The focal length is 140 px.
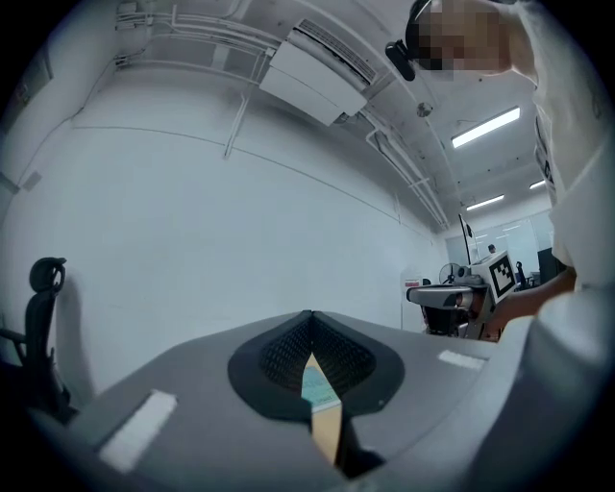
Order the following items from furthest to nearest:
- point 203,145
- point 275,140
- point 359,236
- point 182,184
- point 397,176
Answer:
point 397,176, point 359,236, point 275,140, point 203,145, point 182,184

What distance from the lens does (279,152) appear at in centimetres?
110.4

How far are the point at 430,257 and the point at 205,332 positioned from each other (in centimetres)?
431.1

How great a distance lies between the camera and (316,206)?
1.196 metres

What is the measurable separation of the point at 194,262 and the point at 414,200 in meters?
4.263

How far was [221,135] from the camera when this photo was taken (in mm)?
829

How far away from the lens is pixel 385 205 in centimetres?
200.6

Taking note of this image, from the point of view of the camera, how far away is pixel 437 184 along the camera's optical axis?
125.04 inches

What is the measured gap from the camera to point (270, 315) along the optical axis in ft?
2.629

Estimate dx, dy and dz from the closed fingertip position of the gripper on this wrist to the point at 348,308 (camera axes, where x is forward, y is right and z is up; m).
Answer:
(1.043, 0.326, -0.501)

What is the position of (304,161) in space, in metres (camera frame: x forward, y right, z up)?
(1.237, -0.045, 0.756)

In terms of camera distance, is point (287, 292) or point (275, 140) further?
point (275, 140)

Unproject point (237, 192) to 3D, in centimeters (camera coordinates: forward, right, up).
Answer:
(84.9, -45.5, 32.8)

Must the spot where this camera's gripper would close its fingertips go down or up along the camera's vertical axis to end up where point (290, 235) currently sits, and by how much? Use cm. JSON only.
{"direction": "up", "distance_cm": 10.8}

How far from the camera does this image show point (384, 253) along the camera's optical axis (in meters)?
1.676

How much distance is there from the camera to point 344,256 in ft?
4.111

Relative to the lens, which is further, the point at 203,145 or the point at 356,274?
the point at 356,274

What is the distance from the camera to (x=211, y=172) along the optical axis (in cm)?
76.8

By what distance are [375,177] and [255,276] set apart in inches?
86.34

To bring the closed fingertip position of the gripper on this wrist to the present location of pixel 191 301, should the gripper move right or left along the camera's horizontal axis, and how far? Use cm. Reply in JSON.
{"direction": "left", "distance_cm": 60.4}

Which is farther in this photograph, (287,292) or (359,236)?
(359,236)

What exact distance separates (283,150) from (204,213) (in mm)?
861

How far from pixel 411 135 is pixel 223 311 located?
133.43 inches

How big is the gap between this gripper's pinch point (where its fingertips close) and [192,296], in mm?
805

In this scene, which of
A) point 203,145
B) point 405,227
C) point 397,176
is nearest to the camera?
point 203,145

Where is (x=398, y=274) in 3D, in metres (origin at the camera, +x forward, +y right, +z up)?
(1.790, 1.223, -0.420)

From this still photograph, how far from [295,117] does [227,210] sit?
140.3cm
